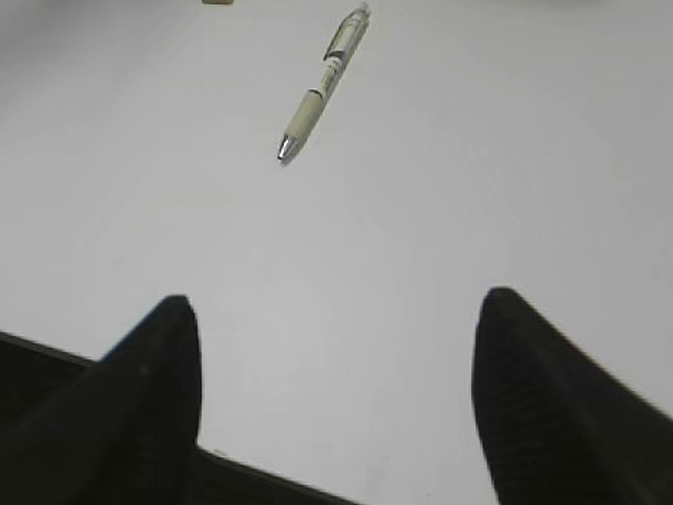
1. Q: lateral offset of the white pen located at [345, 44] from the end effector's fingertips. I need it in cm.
1 cm to the right
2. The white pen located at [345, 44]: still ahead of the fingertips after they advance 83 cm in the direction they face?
No
